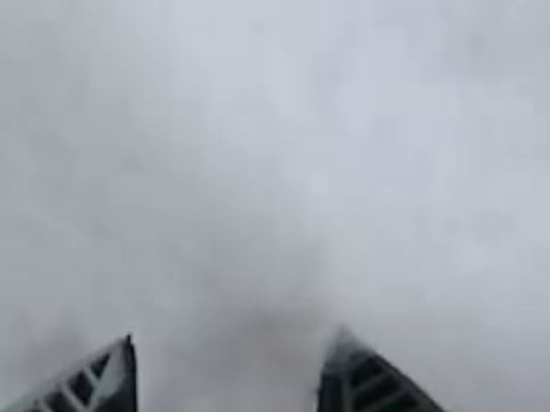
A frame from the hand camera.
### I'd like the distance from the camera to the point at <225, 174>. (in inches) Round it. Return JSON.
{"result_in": 4}

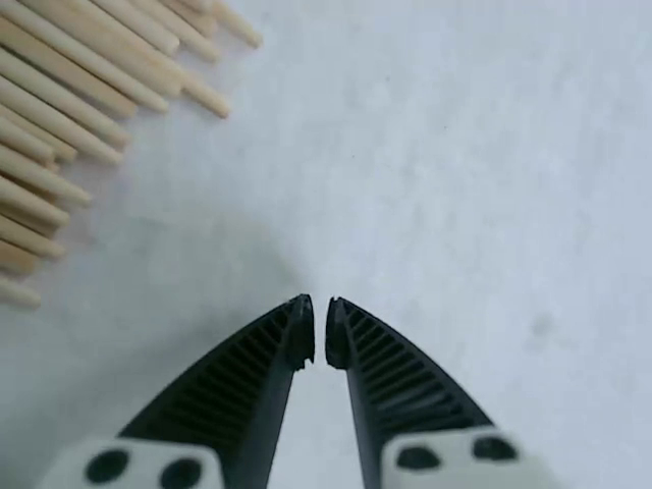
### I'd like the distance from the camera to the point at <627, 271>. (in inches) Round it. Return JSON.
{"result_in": 7}

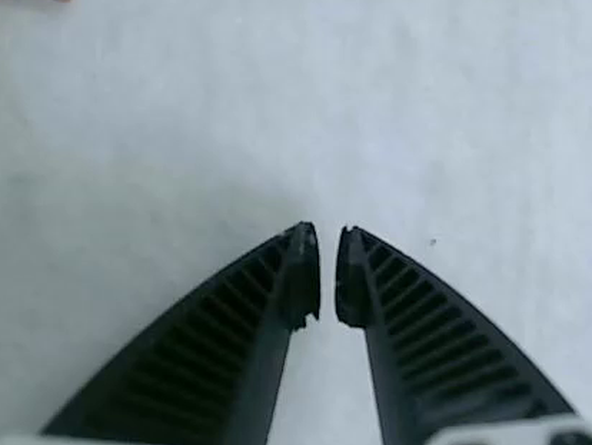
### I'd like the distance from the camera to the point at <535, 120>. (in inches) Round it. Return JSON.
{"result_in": 6}

